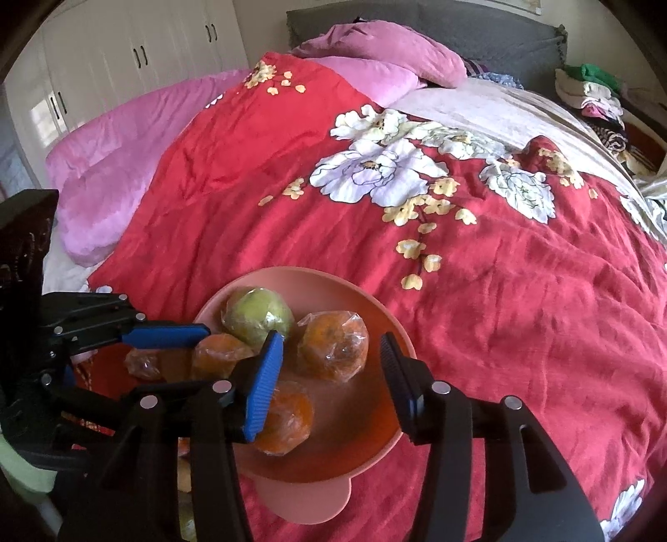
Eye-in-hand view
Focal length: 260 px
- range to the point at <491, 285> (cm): 16.0
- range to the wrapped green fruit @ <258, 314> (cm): 15.1
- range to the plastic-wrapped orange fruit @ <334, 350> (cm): 13.2
